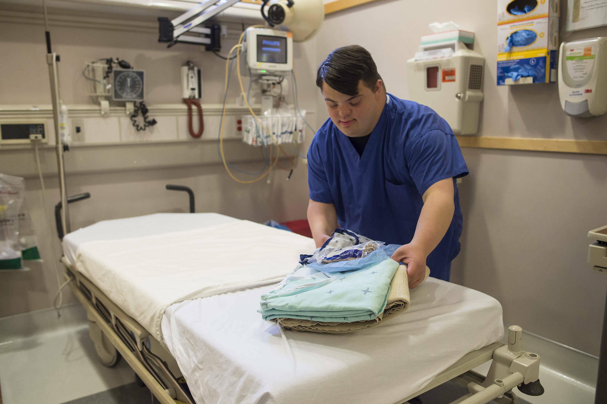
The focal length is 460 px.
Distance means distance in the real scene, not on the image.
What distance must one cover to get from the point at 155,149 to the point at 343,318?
221cm

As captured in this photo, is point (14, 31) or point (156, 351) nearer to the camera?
point (156, 351)

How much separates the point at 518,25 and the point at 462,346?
1.59 metres

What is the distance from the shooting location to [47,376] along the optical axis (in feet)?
7.53

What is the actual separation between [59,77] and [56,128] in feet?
1.71

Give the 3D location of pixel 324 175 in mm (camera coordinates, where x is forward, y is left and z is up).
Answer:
(1852, -83, 105)

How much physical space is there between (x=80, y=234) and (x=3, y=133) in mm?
742

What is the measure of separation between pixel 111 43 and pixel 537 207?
254 cm

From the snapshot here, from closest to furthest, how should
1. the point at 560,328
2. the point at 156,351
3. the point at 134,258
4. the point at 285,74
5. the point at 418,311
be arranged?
the point at 418,311 → the point at 156,351 → the point at 134,258 → the point at 560,328 → the point at 285,74

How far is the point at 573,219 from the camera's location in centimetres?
212

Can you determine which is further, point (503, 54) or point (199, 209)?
point (199, 209)

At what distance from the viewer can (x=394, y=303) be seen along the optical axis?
1.13m

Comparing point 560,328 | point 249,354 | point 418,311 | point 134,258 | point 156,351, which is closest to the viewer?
point 249,354

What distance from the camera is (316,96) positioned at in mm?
3578

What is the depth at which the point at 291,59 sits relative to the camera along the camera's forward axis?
2957 millimetres

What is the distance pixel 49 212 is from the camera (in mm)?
2678

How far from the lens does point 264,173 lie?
11.3ft

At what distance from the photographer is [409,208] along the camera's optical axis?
1.74 m

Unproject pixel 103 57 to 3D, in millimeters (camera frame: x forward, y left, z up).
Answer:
(2723, 1184, 858)

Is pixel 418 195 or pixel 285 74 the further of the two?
pixel 285 74

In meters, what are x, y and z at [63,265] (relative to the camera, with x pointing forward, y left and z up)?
(2.76, 1.44, -0.39)

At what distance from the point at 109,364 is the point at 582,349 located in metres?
2.31

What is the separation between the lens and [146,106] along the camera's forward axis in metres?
2.83
